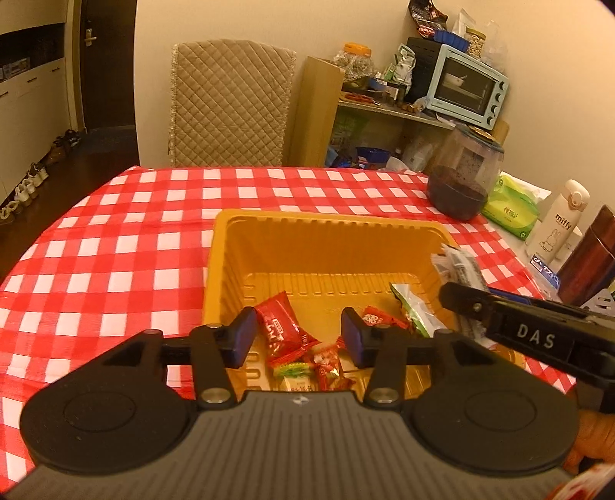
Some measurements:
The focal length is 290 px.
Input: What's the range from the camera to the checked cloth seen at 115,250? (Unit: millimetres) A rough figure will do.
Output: Looks like 296 mm.
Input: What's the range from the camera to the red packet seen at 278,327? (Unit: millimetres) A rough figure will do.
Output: Looks like 236 mm.
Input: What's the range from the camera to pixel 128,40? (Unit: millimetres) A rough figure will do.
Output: Looks like 1776 mm.
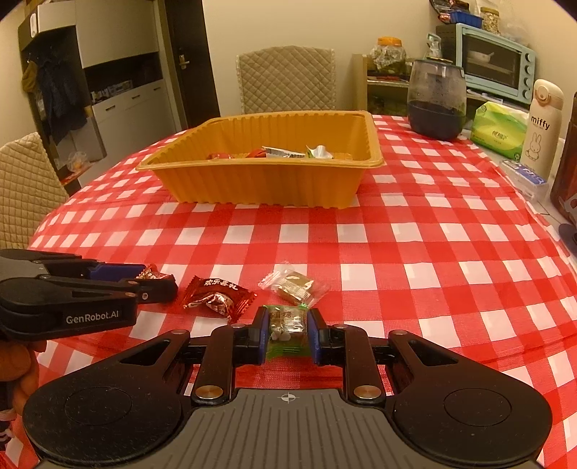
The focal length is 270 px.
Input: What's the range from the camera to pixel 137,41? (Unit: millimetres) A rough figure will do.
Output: Looks like 1833 mm.
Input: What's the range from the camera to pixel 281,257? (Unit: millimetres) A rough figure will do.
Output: Looks like 237 mm.
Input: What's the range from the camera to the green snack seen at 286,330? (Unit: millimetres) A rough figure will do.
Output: Looks like 127 mm.
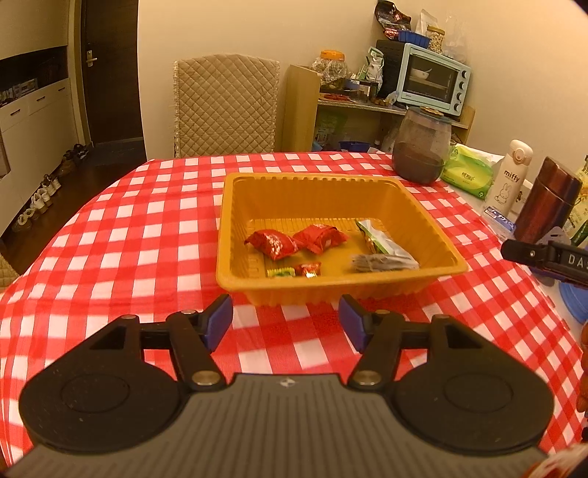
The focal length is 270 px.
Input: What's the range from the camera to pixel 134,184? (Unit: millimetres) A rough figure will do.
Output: Looks like 465 mm.
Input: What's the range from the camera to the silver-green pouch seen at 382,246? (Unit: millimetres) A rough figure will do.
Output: Looks like 348 mm.
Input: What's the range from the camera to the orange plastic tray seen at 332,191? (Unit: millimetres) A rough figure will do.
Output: Looks like 410 mm.
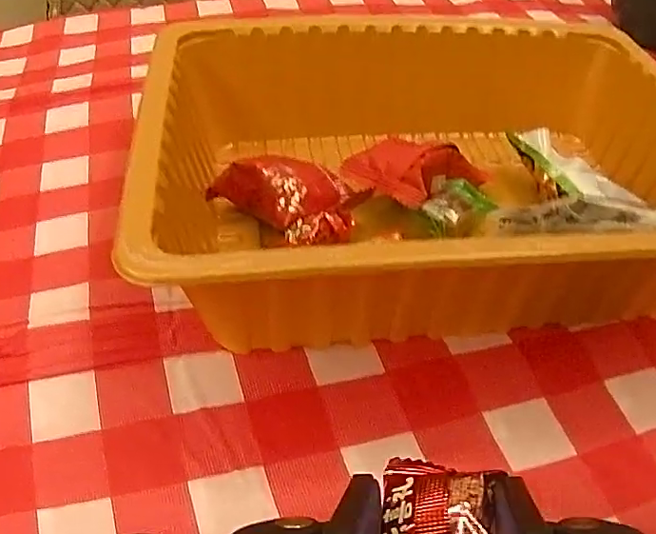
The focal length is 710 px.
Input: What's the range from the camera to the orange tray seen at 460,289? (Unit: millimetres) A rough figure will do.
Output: Looks like 255 mm.
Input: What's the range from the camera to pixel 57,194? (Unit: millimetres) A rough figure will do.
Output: Looks like 358 mm.
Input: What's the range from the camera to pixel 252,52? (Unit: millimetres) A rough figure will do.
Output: Looks like 376 mm.
